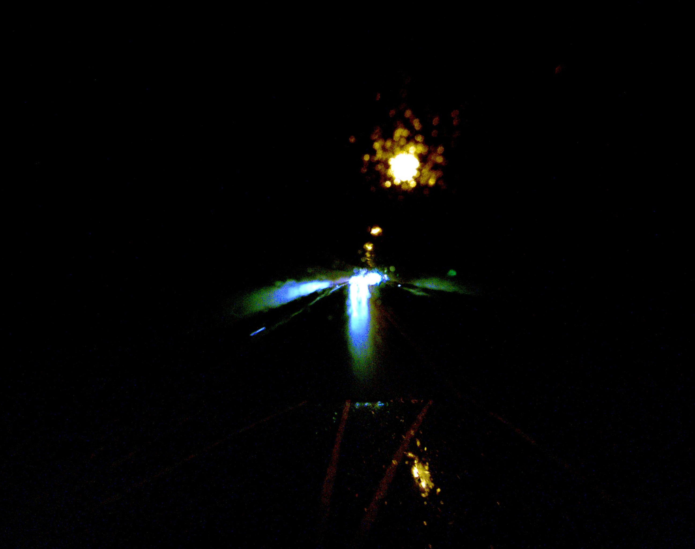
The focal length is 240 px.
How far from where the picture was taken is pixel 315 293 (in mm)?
21058

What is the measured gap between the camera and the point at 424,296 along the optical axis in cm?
1731

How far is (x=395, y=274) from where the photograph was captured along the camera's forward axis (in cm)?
4614

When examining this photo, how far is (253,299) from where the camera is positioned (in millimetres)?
9048

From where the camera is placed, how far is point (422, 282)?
23773 mm

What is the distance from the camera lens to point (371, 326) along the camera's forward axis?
797 centimetres

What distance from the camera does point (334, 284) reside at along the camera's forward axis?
36566mm

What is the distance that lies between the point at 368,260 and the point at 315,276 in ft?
121

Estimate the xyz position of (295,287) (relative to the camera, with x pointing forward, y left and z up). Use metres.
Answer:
(15.38, 3.38, -0.63)

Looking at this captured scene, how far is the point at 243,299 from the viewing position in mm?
8380

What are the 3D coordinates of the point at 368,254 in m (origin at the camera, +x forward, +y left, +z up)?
(42.29, -3.42, 3.94)

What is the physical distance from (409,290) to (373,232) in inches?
265

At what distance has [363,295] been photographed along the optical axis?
19029mm

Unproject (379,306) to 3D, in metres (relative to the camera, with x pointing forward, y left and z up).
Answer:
(12.44, -1.57, -1.51)
